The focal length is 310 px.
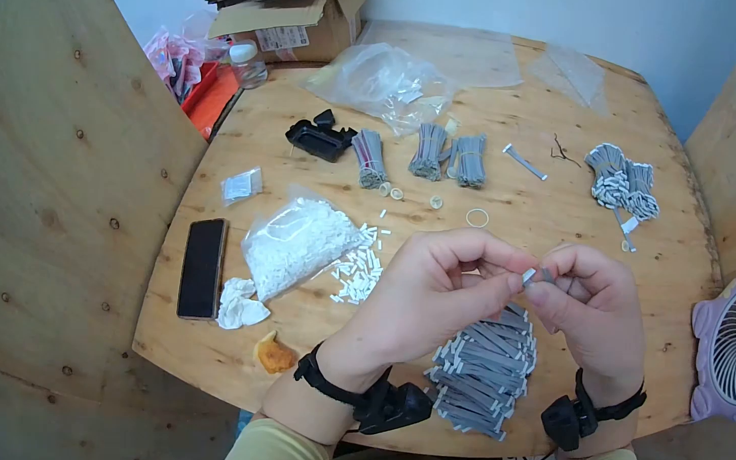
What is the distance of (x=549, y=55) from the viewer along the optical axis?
1.998 feet

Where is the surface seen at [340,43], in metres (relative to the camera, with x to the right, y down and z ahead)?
(-0.066, -0.414, 0.606)

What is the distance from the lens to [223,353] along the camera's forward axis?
39.0cm

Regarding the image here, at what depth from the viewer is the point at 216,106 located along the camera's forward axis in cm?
60.9

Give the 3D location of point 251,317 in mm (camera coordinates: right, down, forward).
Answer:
(-160, 122, 398)

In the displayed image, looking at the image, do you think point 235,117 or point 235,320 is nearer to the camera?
point 235,320

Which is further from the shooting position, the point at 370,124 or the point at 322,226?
the point at 370,124

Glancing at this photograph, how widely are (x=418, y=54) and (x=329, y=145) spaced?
35.0cm

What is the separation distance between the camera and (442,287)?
0.17 metres

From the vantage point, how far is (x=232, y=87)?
646mm

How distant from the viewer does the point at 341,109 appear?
0.55 meters

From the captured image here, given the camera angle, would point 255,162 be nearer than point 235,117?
Yes

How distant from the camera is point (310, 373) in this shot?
0.21 m

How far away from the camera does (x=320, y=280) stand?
420 mm

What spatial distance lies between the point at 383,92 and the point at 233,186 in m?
0.31

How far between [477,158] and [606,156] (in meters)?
0.25

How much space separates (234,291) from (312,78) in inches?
18.45

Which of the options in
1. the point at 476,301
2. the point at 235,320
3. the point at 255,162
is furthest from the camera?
the point at 255,162

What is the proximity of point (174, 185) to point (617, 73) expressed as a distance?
112.7 cm

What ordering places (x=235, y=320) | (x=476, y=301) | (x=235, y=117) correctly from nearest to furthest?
(x=476, y=301), (x=235, y=320), (x=235, y=117)

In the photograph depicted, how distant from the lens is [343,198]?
47.2cm

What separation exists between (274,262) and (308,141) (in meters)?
0.24

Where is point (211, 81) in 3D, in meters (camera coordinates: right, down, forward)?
(-0.397, -0.363, 0.643)
